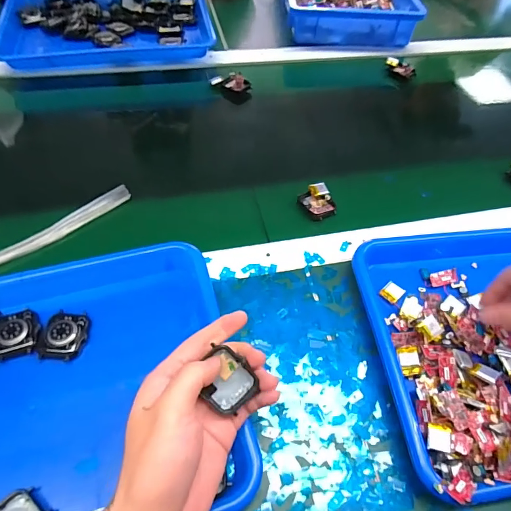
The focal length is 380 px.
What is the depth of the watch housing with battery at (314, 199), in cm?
47.7
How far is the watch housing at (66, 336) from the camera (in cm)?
35.0
